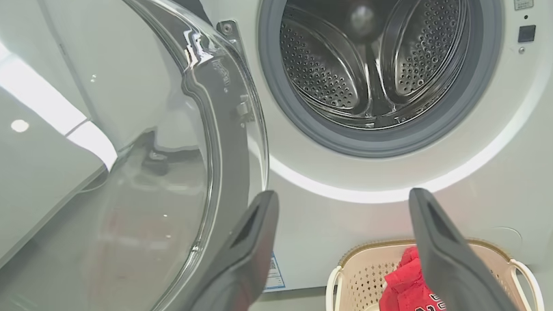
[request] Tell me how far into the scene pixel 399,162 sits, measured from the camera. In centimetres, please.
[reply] Around 50.2 cm.
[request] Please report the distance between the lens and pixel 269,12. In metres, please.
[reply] Its depth is about 0.430 m.
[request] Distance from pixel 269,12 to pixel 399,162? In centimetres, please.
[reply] Around 28.5 cm, point to point.
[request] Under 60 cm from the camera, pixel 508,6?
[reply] yes
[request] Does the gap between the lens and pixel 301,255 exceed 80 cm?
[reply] no
